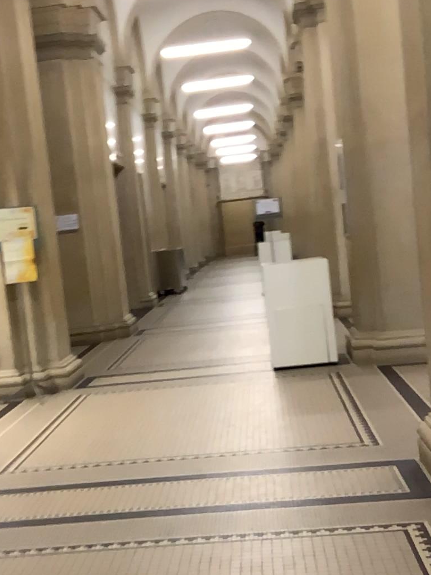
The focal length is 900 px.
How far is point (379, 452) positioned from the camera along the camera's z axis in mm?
5047

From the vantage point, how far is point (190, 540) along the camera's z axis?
4.11 metres

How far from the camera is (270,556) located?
3.81 meters

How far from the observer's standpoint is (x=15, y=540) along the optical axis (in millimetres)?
4287
